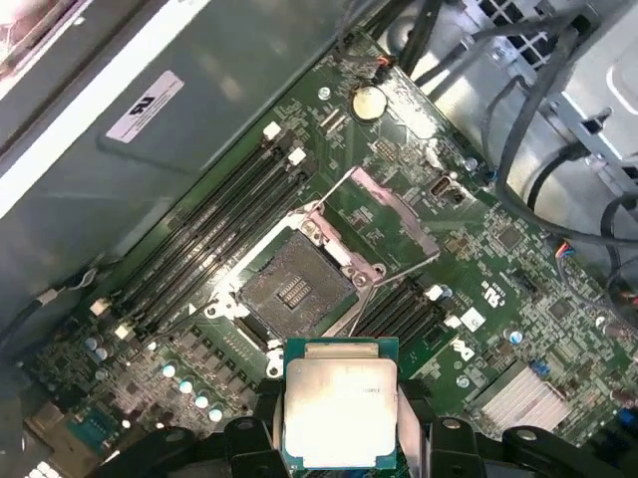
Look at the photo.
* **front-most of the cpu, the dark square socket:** cpu
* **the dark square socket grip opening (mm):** 58
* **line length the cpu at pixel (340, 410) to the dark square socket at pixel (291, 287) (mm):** 113
